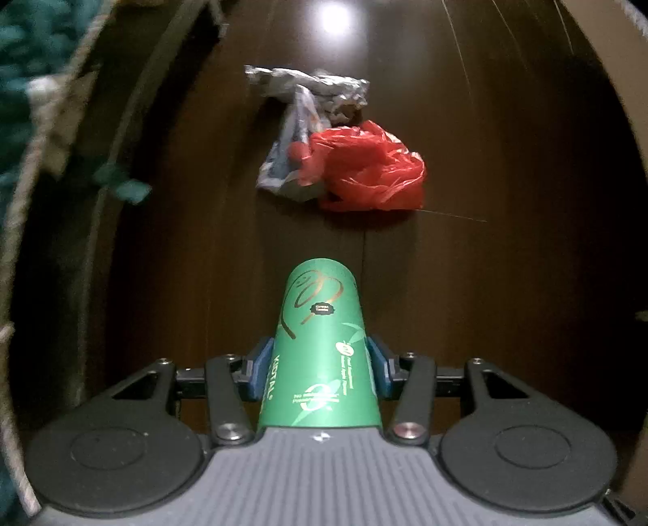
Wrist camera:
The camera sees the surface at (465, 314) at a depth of 25 cm.
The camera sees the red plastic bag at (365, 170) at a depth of 21 cm.
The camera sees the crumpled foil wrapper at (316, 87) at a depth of 24 cm.
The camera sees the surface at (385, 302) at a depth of 25 cm.
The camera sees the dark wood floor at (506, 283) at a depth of 26 cm.
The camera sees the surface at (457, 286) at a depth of 26 cm.
